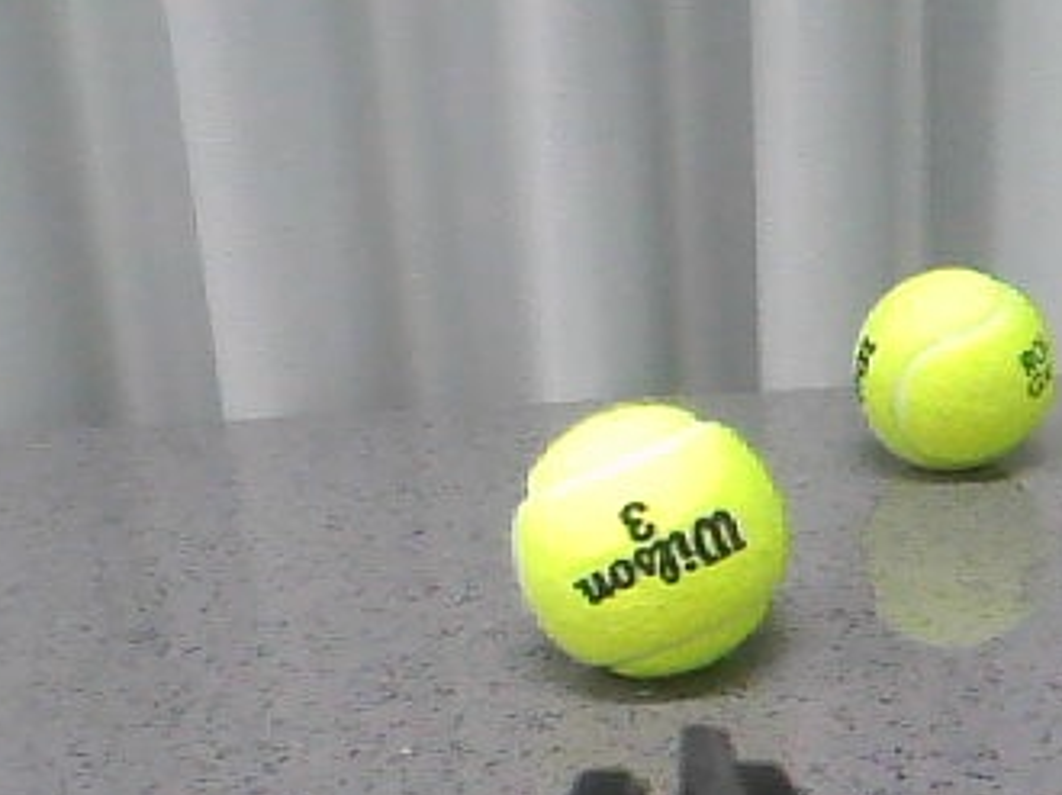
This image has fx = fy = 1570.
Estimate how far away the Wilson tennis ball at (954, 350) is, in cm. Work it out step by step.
Physical size ≈ 6.7 cm
Edges: (954, 268), (954, 468)
Size in pixels = 468 - 268 = 200 px
Distance = focal length × physical size / size in pixels = 1570 × 6.7 / 200 = 52.6 cm
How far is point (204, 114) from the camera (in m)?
0.63
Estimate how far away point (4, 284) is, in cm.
65.9
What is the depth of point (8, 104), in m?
0.64
